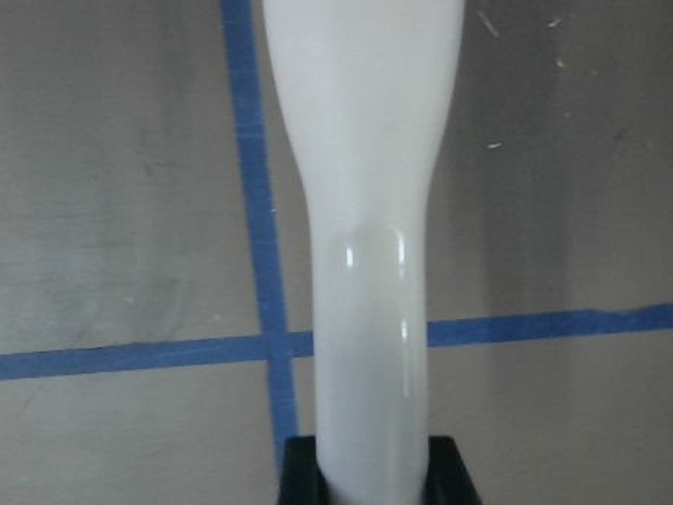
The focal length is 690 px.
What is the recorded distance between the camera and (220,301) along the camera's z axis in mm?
245

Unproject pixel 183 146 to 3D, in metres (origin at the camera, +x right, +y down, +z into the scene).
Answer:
(-0.052, -0.036, 0.230)

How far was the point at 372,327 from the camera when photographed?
134mm

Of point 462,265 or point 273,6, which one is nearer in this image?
point 273,6

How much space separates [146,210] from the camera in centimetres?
23.5

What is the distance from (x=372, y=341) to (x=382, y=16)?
0.061 m

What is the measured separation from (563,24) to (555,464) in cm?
16.1

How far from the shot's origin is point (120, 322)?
9.69 inches

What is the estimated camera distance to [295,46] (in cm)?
12.8

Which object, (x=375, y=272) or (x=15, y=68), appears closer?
(x=375, y=272)

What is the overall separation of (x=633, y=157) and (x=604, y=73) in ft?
0.101

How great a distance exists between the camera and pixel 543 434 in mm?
263

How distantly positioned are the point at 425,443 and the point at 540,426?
0.442ft

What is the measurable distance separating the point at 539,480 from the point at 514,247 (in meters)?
0.094

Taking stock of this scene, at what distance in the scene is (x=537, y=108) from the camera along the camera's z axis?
0.229 meters

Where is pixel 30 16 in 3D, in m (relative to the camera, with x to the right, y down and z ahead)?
(-0.099, -0.076, 0.217)

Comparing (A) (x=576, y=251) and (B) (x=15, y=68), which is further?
(A) (x=576, y=251)

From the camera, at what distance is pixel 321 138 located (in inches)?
5.16

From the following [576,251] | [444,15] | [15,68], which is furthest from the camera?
[576,251]

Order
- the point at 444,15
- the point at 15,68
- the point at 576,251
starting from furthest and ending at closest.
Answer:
the point at 576,251 > the point at 15,68 > the point at 444,15

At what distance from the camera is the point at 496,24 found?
222 millimetres

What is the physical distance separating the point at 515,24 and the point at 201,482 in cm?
20.1

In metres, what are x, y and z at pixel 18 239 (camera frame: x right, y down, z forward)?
(-0.112, -0.004, 0.237)
